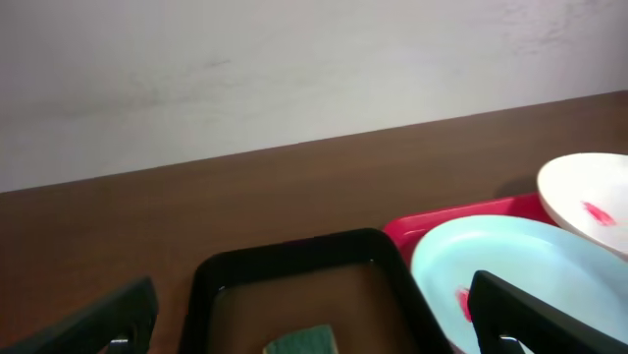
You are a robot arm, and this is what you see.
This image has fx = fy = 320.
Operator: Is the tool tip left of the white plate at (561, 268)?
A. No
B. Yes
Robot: B
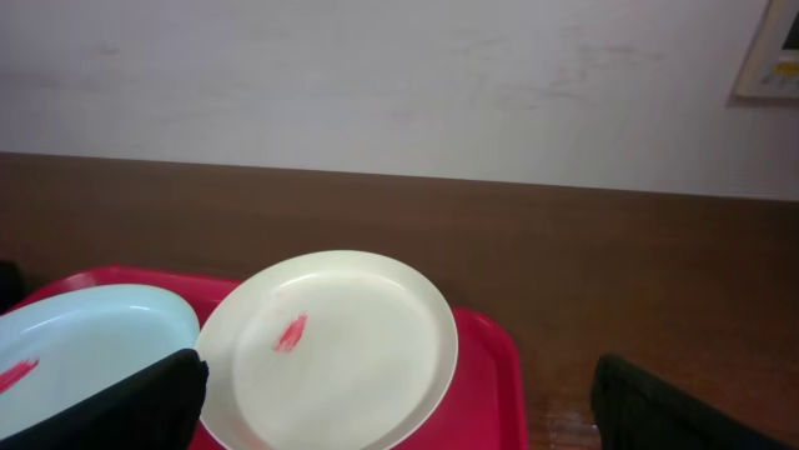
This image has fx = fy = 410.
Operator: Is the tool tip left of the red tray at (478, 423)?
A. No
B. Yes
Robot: B
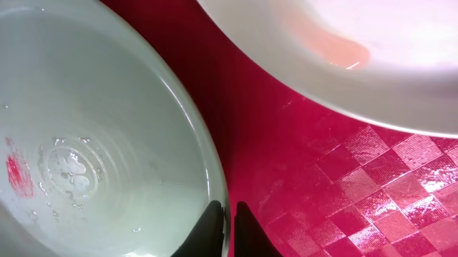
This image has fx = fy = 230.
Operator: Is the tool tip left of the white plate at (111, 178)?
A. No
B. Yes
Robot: A
